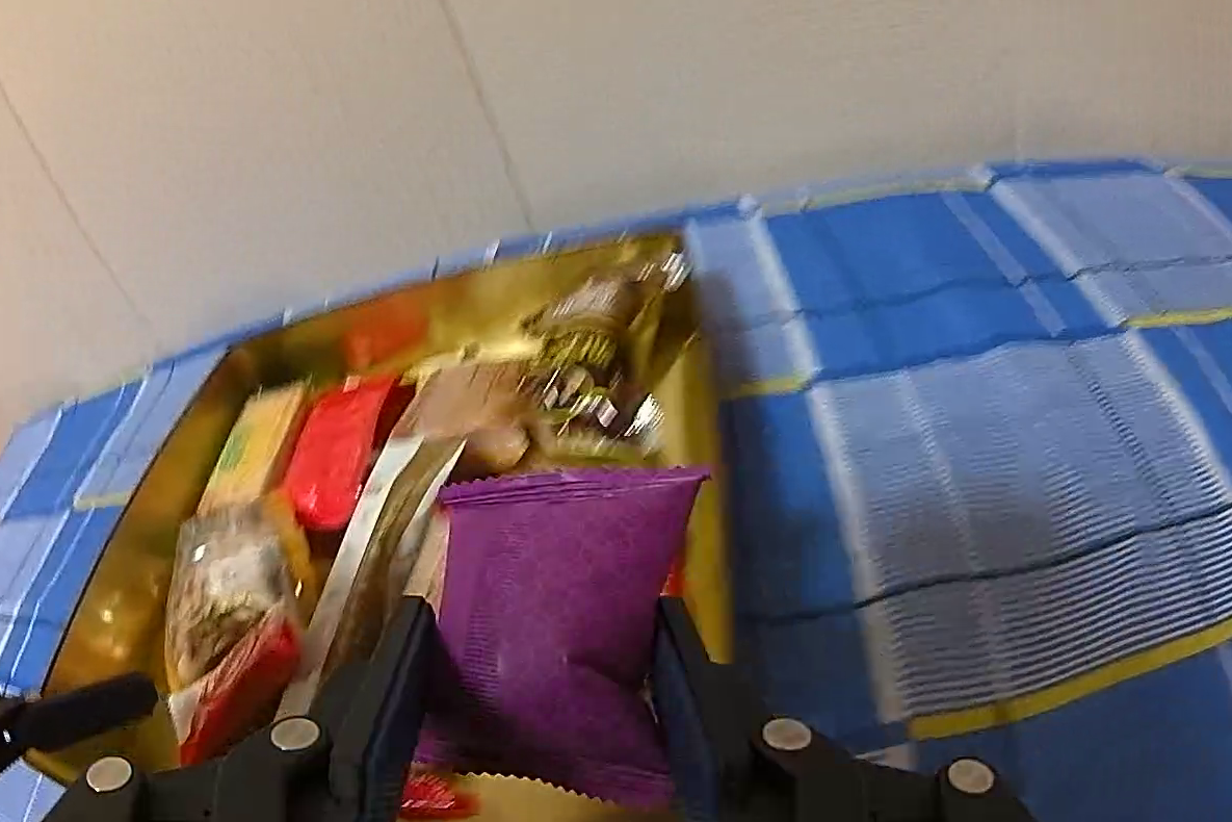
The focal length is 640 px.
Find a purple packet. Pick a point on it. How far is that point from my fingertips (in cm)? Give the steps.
Where the fingertips would meet: at (549, 614), depth ≈ 12.9 cm
Purple packet: at (561, 608), depth ≈ 10.3 cm
Forward = object depth − fingertip depth = 10.3 − 12.9 = -2.6 cm
Right of the fingertips ≈ 0.2 cm
Down from the fingertips ≈ -0.8 cm
Total distance = √(forward² + right² + down²) = √((-2.6)² + 0.2² + (-0.8)²) = 2.7 cm
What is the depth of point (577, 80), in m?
0.38
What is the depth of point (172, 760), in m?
0.22
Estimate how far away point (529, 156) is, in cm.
41.8
